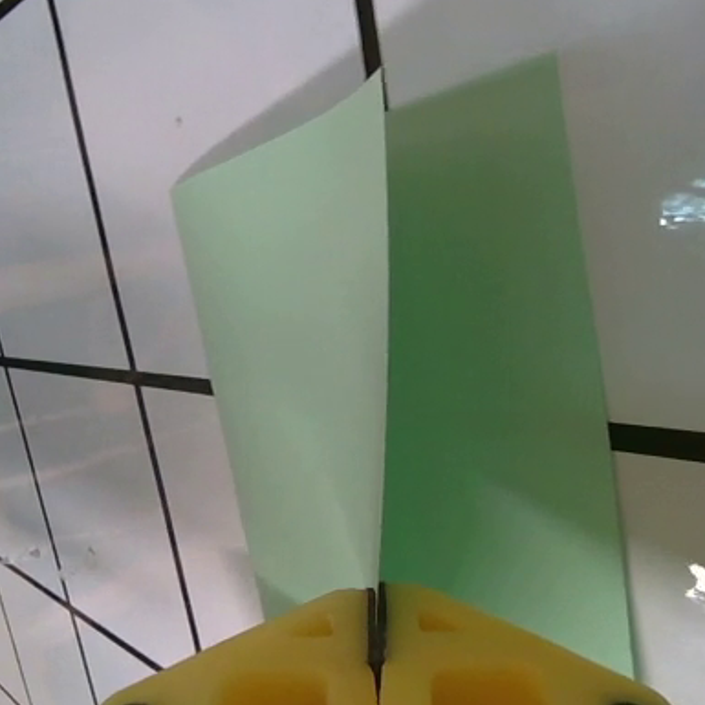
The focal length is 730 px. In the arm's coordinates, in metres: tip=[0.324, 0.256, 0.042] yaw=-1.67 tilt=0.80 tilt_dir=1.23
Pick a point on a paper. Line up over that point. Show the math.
Paper: at (491, 374)
Spot straight below the gripper: (510, 540)
Error right in the image: about -0.004 m
Error up in the image: about 0.027 m
Image right, in the arm's axes = (cos(yaw), sin(yaw)) = (cos(-1.67), sin(-1.67)) = (-0.099, -0.995)
Image up, in the arm's axes = (-sin(yaw), cos(yaw)) = (0.995, -0.099)
Move = error right * image right + error up * image up = -0.004 * (-0.099, -0.995) + 0.027 * (0.995, -0.099) = (0.027, 0.001) m
Target = tip + move = (0.324, 0.256) + (0.027, 0.001) = (0.351, 0.257) m
Distance to move = sqrt(0.027^2 + 0.001^2) = 0.027 m
Lined up before the move (within 0.02 m)? 0.027 >= 0.02, so no
